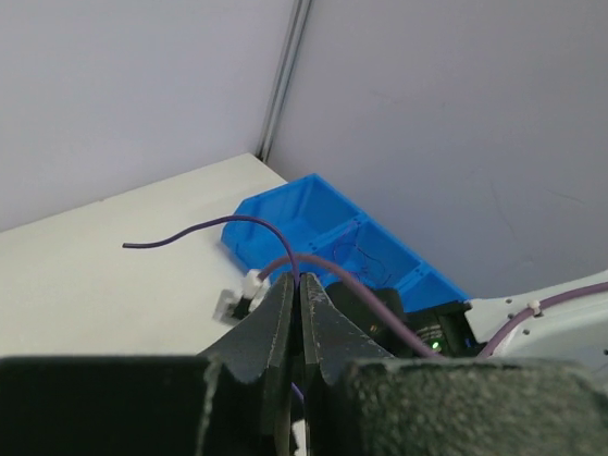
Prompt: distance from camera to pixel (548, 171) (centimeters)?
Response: about 72.4 cm

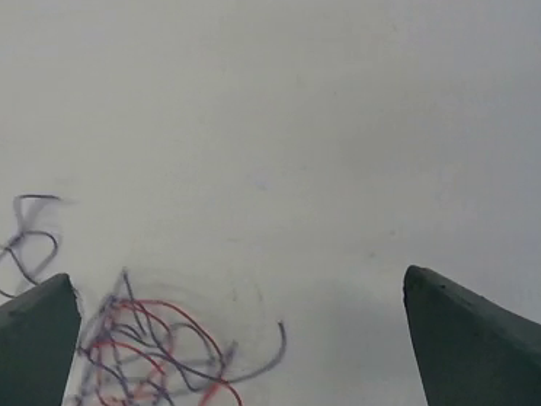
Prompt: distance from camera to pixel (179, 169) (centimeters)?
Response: about 37.5 cm

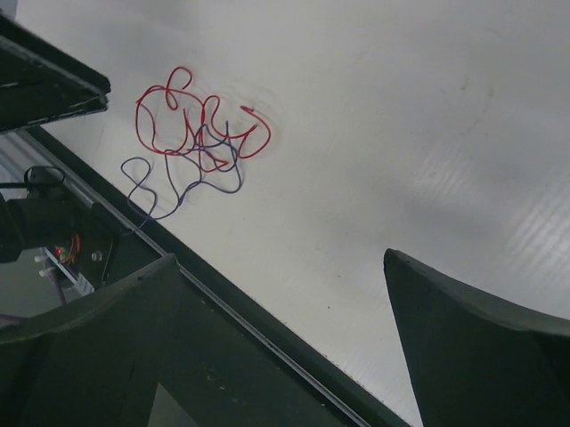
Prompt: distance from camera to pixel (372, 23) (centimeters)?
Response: about 25.0 cm

